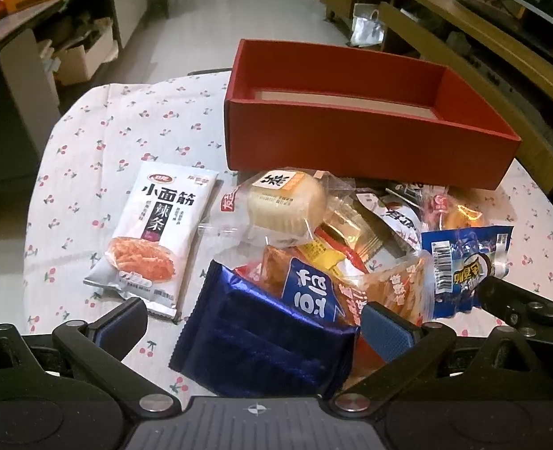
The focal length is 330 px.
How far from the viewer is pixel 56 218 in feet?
0.852

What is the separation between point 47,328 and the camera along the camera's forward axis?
0.661 feet

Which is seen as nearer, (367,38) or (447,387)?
(447,387)

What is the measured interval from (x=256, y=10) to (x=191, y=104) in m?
1.534

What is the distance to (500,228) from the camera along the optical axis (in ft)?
0.767

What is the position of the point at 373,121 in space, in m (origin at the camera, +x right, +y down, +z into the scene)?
(0.078, -0.082, 0.249)

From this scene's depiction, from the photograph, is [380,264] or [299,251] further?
[380,264]

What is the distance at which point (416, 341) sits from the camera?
3.84 inches

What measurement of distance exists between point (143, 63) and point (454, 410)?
4.279 ft

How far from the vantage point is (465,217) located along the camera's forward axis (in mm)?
260

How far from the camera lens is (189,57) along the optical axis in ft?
3.593

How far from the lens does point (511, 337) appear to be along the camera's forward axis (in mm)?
77

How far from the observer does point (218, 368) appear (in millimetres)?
182

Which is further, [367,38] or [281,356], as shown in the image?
[367,38]

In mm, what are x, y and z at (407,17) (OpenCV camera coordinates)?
(329, -508, 659)

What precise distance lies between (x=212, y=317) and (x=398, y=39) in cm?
94.4

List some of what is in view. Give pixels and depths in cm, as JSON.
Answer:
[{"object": "barcode", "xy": [443, 267], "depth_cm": 23.0}, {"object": "dark blue foil packet", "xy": [266, 341], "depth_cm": 17.6}, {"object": "wrapped bun", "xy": [284, 203], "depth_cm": 23.2}, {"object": "cherry-print tablecloth", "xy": [101, 149], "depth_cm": 31.8}, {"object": "white spicy-strip packet", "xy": [159, 234], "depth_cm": 23.7}, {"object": "empty red box", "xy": [364, 141], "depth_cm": 26.3}]

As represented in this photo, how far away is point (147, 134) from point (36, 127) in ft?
0.885
